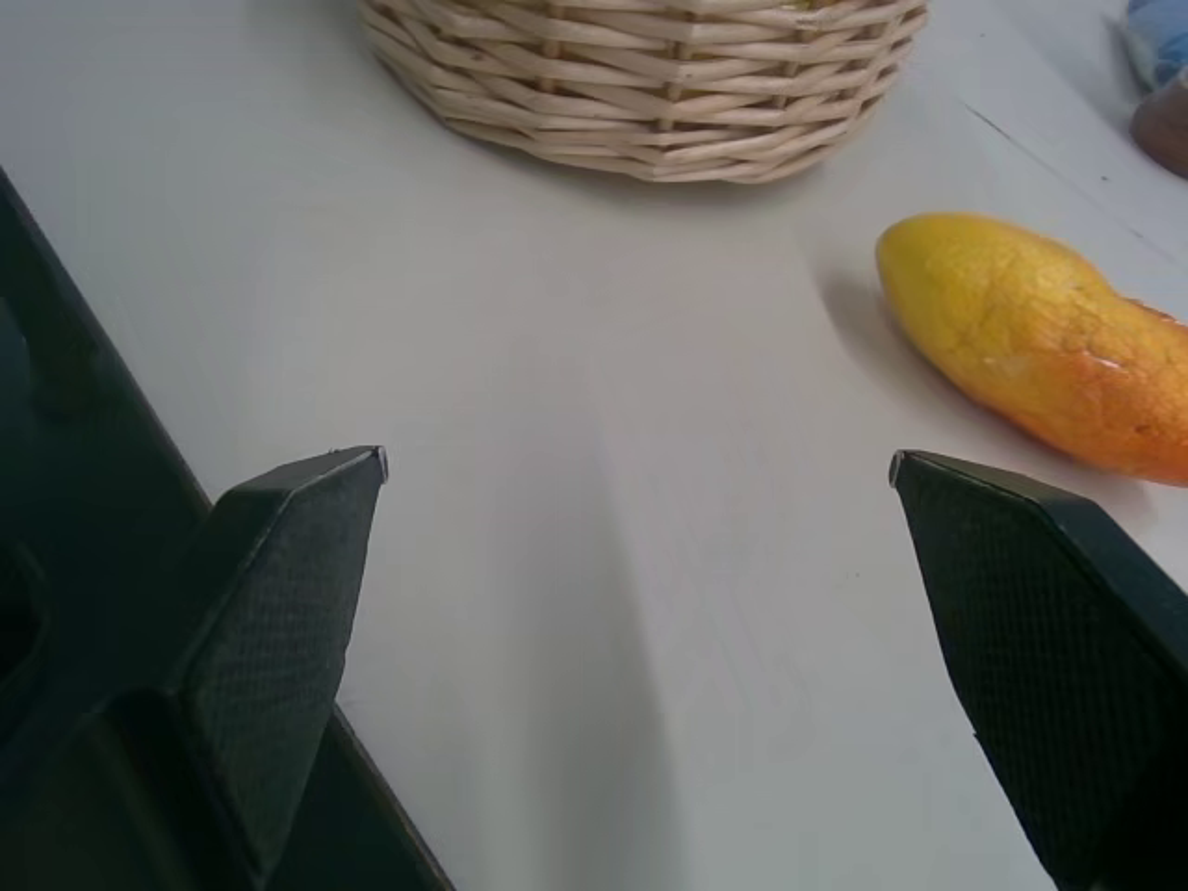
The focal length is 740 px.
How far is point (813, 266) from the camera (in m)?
0.25
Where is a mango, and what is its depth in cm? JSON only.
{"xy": [1005, 307], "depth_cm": 19.4}
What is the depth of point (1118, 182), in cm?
34.5
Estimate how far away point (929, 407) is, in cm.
22.3
